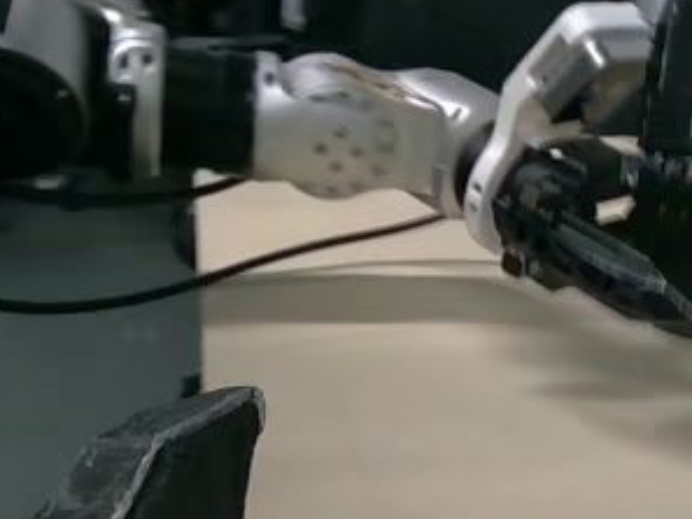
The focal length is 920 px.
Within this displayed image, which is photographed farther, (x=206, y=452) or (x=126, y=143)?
(x=126, y=143)

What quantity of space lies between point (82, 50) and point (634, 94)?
0.224 metres

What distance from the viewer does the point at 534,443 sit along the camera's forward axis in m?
0.335

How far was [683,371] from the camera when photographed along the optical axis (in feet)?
1.290

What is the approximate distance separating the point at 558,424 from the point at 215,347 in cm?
14.8

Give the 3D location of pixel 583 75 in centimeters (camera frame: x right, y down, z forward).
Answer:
(9.7, -7.4, 36.8)

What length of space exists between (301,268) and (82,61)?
0.481ft

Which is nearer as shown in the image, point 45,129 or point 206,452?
point 206,452

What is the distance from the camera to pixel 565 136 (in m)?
0.388

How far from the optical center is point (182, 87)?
41.6 cm

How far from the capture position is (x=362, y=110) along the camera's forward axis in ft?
1.387

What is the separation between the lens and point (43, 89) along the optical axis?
0.376m

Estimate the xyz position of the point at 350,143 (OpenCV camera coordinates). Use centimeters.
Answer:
(0.4, -5.1, 42.5)

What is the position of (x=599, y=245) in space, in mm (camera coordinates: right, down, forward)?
(100, -5, 353)

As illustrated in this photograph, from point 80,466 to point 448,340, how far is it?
0.343 m

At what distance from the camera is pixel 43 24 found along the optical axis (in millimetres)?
384

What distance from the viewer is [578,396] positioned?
1.205 ft

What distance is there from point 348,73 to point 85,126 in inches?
4.52

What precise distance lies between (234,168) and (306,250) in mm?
82

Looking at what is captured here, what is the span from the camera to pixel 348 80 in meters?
0.425
